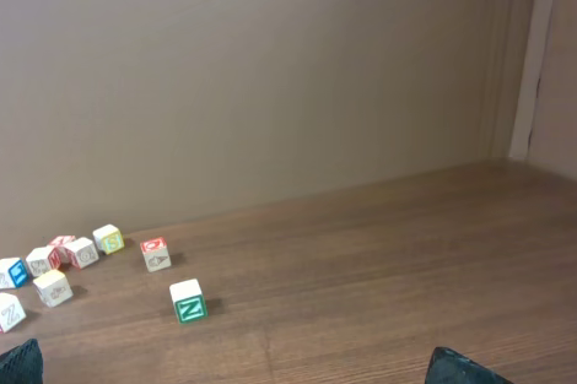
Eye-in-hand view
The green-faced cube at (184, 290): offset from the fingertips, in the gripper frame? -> Left by 5.2 centimeters; down by 16.4 centimeters; forward by 27.0 centimeters
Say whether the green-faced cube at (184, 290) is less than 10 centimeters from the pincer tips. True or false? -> False
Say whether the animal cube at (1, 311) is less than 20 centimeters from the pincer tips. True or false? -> False
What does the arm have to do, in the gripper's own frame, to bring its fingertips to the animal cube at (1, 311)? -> Left by 25.7 centimeters; down by 20.0 centimeters; forward by 28.0 centimeters
